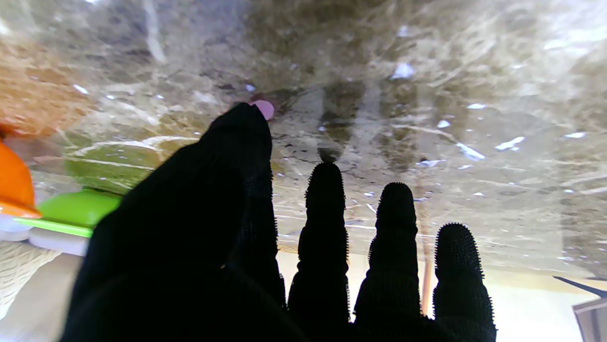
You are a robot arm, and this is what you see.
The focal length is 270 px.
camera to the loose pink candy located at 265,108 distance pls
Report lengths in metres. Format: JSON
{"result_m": 0.111}
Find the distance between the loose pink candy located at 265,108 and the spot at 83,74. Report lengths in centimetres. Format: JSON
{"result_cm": 7.4}
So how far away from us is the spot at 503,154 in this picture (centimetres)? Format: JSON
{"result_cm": 11.7}
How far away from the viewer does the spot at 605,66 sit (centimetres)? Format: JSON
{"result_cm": 7.0}
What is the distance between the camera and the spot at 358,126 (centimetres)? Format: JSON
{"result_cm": 11.4}
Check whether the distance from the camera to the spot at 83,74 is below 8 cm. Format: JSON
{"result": false}
